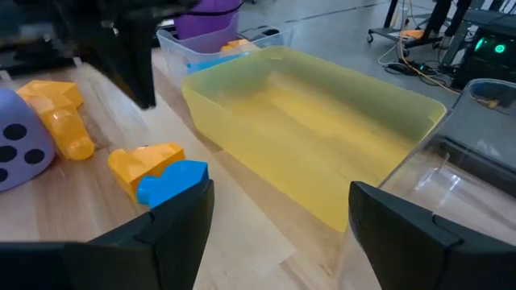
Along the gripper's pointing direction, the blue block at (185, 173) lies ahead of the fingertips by 5.0 inches.
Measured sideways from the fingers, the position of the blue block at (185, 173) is 3.1 inches to the left.
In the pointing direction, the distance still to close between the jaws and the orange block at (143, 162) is 5.4 inches.
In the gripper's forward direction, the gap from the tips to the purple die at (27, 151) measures 5.7 inches.
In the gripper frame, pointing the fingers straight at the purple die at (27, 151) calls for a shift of 9.5 inches to the left and 1.6 inches down.
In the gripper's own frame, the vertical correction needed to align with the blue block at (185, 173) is 2.2 inches down.
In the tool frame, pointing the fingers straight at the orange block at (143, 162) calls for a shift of 4.8 inches to the left and 1.9 inches down.
